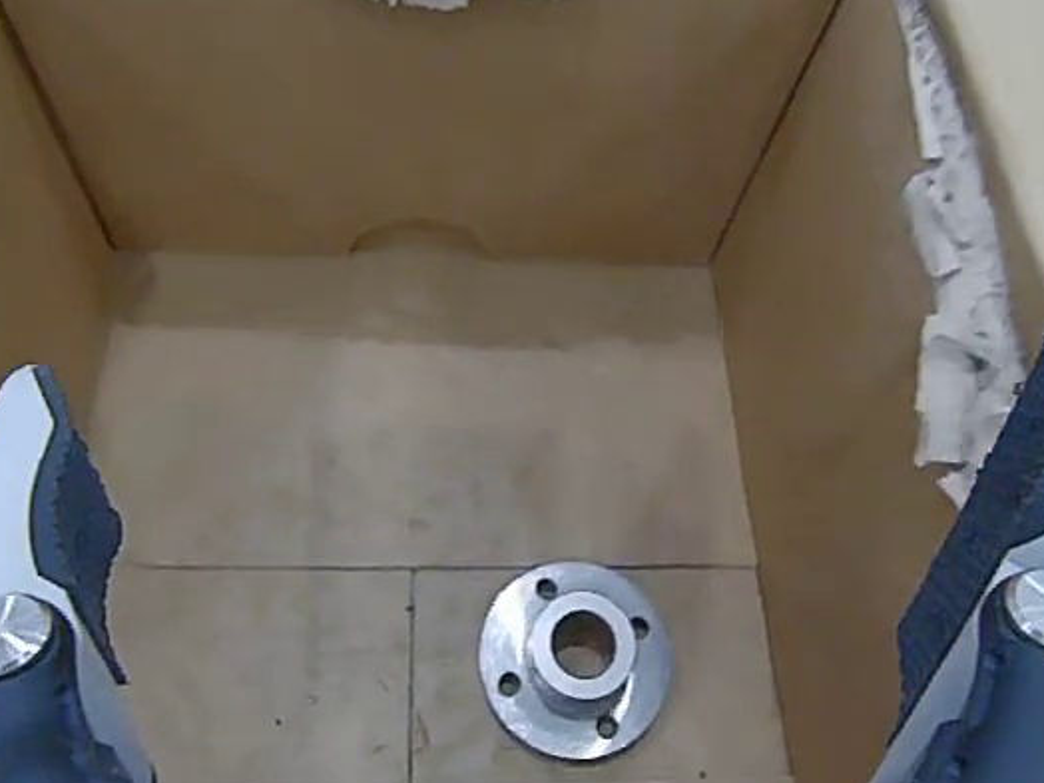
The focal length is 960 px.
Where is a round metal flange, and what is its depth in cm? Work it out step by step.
Pixel: (572, 642)
Edge pixels: (575, 562), (575, 760)
Apparent size = 760 − 562 = 198 px
Actual size ≈ 5.4 cm
Distance = focal length × actual size / apparent size = 960 × 5.4 / 198 = 26.2 cm
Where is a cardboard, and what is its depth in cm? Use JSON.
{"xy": [403, 307], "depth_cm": 33.2}
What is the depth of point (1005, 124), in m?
0.19
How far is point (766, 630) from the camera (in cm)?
28.8
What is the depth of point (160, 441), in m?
0.30
